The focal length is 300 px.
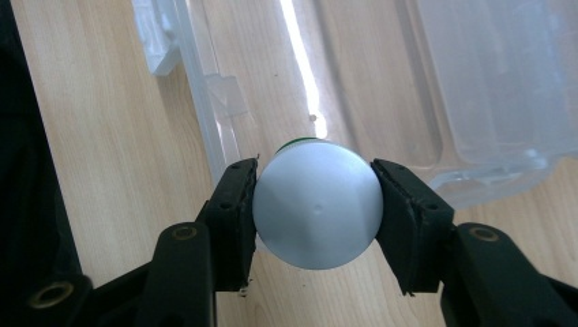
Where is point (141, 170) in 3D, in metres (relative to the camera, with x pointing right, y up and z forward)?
(-0.124, -0.007, 0.249)

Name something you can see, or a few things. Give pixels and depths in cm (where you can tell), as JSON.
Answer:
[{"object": "white bottle", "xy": [316, 207], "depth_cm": 8.6}, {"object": "clear plastic box", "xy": [205, 116]}]

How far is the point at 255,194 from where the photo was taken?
0.088 m

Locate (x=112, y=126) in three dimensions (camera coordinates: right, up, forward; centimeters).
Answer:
(-14.8, 3.1, 24.9)

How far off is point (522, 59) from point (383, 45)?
0.129 meters

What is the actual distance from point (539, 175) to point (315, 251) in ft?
0.920

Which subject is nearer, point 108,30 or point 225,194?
point 225,194

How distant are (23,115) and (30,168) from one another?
0.053 metres

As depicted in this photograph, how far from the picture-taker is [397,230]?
0.263 ft

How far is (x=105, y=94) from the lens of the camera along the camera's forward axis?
0.817 ft

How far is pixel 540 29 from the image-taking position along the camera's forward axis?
10.55 inches

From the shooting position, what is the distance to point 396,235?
0.081m

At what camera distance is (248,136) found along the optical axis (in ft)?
0.829

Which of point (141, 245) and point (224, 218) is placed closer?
point (224, 218)

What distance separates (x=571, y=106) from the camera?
267 mm

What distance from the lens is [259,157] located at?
0.253 m

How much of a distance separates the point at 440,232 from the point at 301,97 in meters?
0.200

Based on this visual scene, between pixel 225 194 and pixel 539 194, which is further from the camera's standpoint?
pixel 539 194
